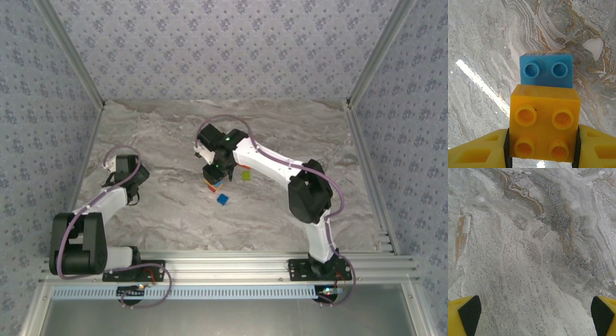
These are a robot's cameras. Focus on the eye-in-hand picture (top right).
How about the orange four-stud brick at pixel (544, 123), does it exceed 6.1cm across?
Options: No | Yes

No

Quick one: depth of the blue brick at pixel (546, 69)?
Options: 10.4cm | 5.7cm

10.4cm

